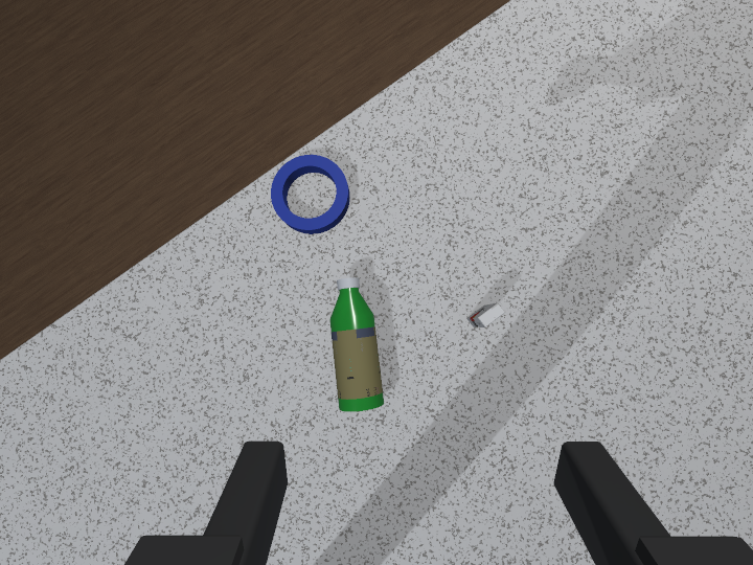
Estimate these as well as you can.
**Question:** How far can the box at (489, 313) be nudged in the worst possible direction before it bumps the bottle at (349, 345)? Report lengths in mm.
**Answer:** 127

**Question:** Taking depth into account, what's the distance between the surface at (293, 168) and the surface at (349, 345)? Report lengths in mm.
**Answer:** 262

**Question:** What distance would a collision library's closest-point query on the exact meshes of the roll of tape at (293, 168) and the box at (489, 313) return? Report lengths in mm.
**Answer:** 227

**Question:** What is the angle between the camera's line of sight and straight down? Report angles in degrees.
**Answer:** 6

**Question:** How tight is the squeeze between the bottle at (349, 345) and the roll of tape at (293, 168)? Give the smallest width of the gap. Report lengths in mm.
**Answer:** 78

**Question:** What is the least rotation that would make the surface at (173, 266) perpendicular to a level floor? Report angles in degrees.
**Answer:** 90

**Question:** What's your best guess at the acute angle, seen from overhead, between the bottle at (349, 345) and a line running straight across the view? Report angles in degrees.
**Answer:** 83

